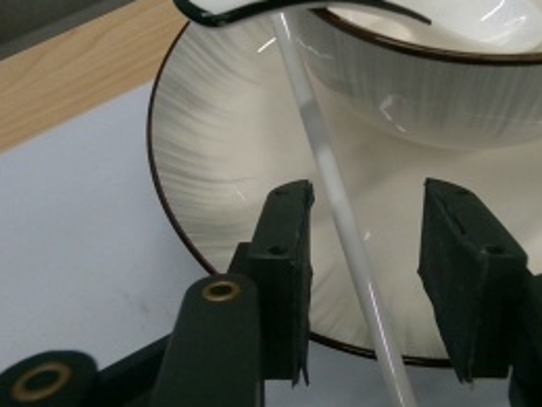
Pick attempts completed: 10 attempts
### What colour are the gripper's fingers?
The gripper's fingers are black.

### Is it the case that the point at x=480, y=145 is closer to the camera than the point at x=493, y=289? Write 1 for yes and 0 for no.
0

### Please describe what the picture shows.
Two dark gripper jaws are positioned around a slender pale rod, with brown-rimmed ceramic dishware resting behind it on a table.

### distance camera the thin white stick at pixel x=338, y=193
About 9.8 cm

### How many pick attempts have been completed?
A total of 10 attempts have been completed.

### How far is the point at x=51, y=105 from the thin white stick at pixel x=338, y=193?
About 19.8 cm

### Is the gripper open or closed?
It is open.

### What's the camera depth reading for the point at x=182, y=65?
About 16.4 cm

